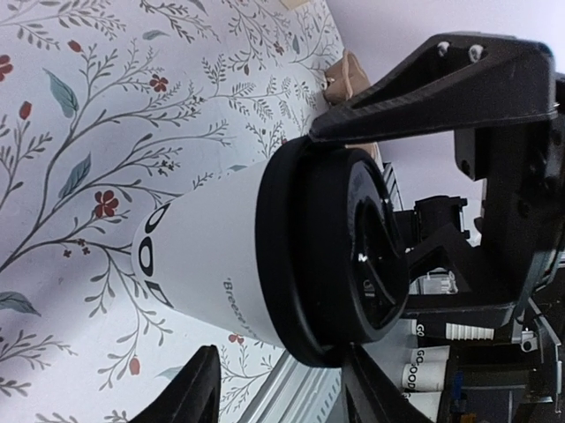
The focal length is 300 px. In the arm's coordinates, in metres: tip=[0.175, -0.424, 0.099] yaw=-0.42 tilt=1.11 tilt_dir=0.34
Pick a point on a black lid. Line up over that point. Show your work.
Black lid: at (332, 266)
Going straight down, the gripper lands at: (281, 359)
Offset right in the picture ≈ -0.013 m (as if seen from straight overhead; perspective puts the point's pixel right of the landing spot)
Offset up in the picture ≈ 0.032 m
Picture right, in the arm's axes = (cos(yaw), sin(yaw)) = (cos(-0.42), sin(-0.42)) = (0.913, -0.408)
Picture up, in the arm's axes = (-sin(yaw), cos(yaw)) = (0.408, 0.913)
Move = offset right × picture right + offset up × picture up = -0.013 × (0.913, -0.408) + 0.032 × (0.408, 0.913) = (0.001, 0.035) m
Target = tip + move = (0.175, -0.424) + (0.001, 0.035) = (0.176, -0.389) m
Length of the move = √(0.001² + 0.035²) = 0.035 m
Lined up to begin with (within 0.02 m)? 0.035 ≥ 0.02, so no
